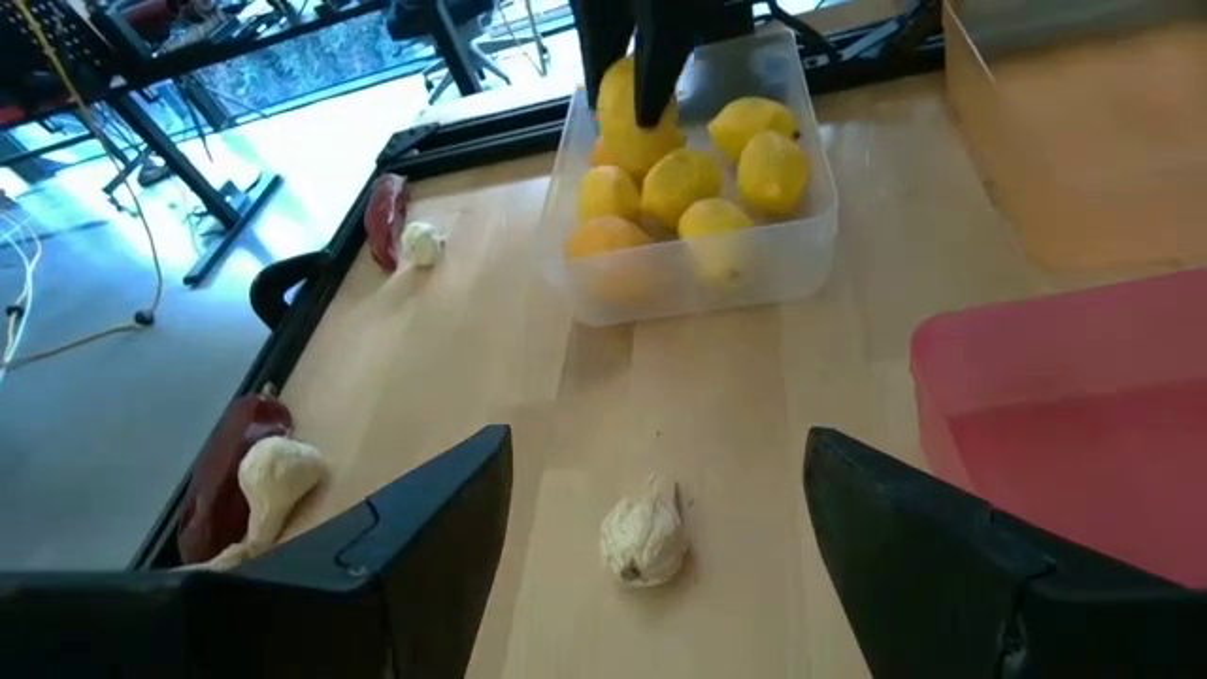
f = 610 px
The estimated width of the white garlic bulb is 4 cm.
